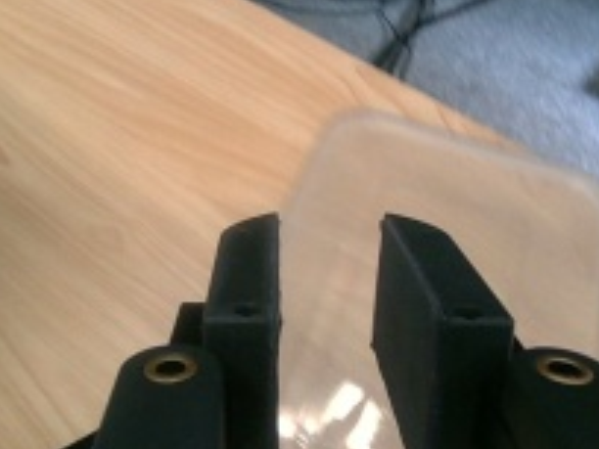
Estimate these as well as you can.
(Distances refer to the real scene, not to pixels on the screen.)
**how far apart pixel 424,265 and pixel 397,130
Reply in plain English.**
Measured point to point, pixel 424,265 and pixel 397,130 are 27.5 cm apart.

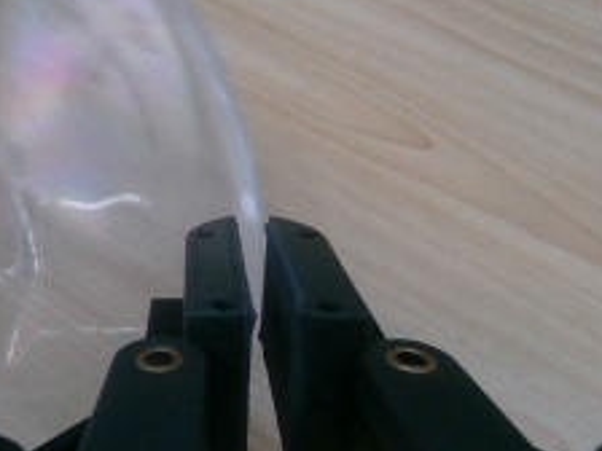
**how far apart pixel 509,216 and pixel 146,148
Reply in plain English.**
Measured point to point, pixel 509,216 and pixel 146,148 are 10.6 cm apart.

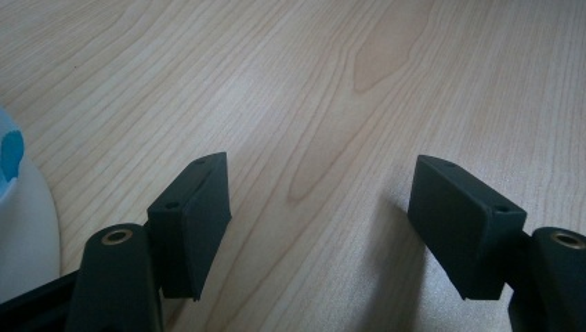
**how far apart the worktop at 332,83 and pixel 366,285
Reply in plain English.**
Measured point to point, the worktop at 332,83 and pixel 366,285 are 8.7 cm apart.

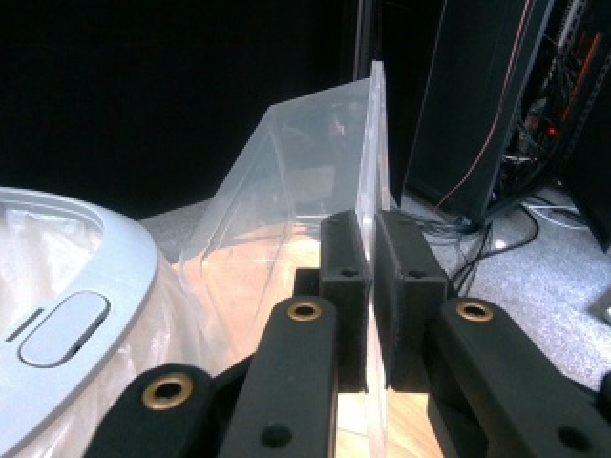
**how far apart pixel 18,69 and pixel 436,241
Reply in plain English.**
Measured point to point, pixel 18,69 and pixel 436,241 are 142.1 cm apart.

